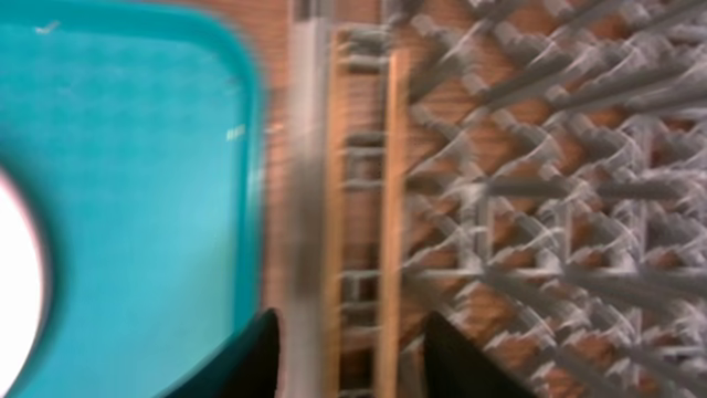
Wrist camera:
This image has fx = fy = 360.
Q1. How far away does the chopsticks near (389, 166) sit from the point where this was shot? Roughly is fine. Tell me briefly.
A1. 21 cm, roughly.

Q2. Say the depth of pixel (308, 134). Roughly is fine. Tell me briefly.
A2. Roughly 21 cm.

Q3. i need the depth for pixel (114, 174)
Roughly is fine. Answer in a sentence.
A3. It's roughly 20 cm from the lens.

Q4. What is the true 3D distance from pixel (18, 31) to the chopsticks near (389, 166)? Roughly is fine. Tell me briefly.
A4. Roughly 22 cm in a straight line.

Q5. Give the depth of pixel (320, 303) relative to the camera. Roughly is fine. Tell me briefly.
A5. 21 cm from the camera.

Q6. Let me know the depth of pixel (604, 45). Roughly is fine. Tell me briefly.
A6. 22 cm.

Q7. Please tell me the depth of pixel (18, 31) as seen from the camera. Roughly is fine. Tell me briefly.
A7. Roughly 20 cm from the viewpoint.

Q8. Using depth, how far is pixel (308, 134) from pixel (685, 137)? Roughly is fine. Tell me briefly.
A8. Straight line: 24 cm.

